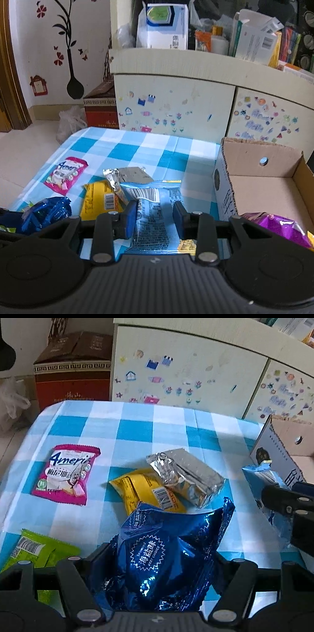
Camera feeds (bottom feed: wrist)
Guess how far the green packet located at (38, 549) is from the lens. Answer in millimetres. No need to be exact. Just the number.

204

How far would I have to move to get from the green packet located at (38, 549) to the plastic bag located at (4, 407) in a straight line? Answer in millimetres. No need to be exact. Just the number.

624

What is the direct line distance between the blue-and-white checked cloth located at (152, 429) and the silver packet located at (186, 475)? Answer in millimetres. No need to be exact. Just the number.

136

